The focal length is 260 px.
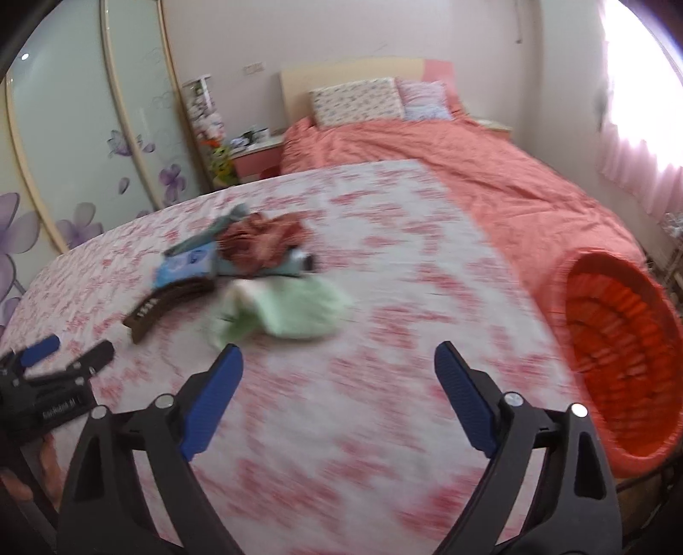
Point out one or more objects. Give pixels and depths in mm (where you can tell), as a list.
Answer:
- pale green folded cloth (295, 308): 192 mm
- orange woven round basket (576, 273)

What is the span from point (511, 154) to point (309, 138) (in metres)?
1.225

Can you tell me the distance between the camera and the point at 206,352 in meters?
0.180

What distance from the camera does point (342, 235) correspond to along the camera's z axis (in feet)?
0.876

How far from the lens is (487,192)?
32.53 inches

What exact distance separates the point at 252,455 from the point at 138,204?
1.663 meters

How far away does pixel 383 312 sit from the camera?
0.627ft

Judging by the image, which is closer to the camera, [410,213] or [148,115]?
[410,213]

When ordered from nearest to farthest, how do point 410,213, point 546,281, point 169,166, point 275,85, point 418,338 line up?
point 418,338, point 546,281, point 410,213, point 169,166, point 275,85

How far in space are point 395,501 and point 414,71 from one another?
245.7 centimetres

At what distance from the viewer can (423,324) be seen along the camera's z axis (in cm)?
17.9

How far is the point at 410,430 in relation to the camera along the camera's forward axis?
12.7cm

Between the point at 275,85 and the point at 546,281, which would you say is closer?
the point at 546,281

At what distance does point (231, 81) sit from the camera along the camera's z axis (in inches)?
61.77

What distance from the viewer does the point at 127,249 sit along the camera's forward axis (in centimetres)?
33.4

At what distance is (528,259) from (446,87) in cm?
202.8

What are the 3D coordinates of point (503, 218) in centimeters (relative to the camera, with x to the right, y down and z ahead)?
(49.9, -18.3, 67.3)

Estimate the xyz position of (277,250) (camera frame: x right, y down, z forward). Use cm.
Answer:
(-4.9, -2.2, 20.3)
